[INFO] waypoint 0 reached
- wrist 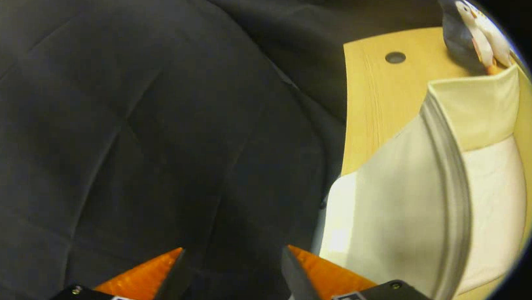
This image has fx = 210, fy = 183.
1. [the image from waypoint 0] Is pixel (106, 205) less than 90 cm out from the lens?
yes
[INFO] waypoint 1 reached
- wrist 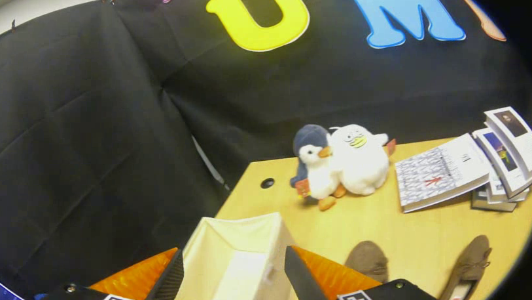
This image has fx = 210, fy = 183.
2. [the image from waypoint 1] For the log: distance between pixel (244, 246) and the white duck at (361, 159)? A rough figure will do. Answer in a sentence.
The distance of pixel (244, 246) from the white duck at (361, 159) is about 37 cm.
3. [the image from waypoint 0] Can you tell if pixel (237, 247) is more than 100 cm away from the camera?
no
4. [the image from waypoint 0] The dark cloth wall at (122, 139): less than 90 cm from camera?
yes
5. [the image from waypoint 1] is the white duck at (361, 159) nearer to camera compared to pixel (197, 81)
yes
